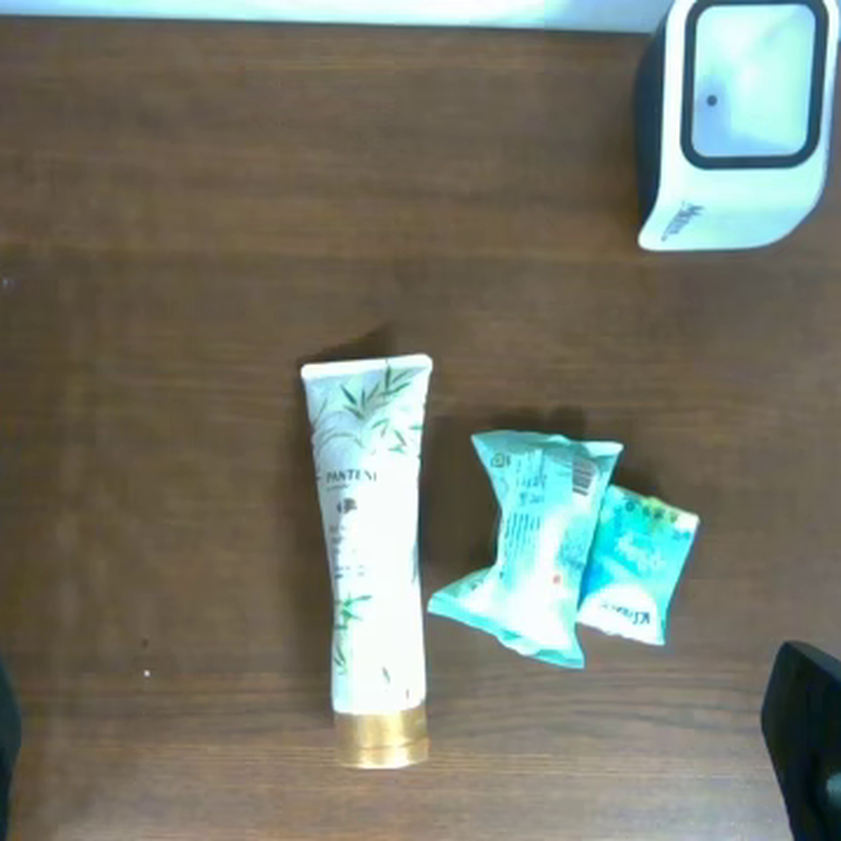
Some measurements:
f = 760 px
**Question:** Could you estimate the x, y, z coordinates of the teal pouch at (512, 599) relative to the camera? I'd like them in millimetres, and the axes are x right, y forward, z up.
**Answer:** (58, 384, -90)

